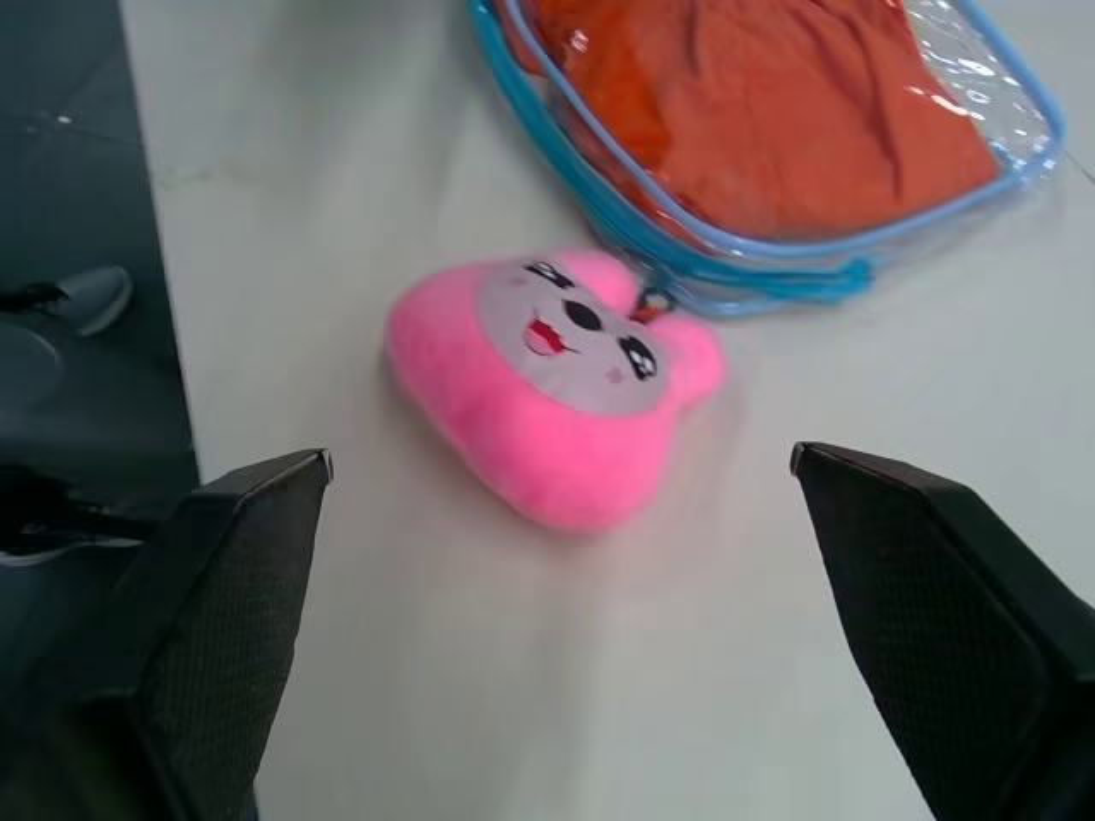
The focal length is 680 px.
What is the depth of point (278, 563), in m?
0.081
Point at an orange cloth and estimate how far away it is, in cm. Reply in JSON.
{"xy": [789, 118], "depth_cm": 26.6}
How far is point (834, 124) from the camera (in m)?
0.270
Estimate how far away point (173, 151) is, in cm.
26.5
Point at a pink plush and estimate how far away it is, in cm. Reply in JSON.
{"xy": [556, 394], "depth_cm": 17.4}
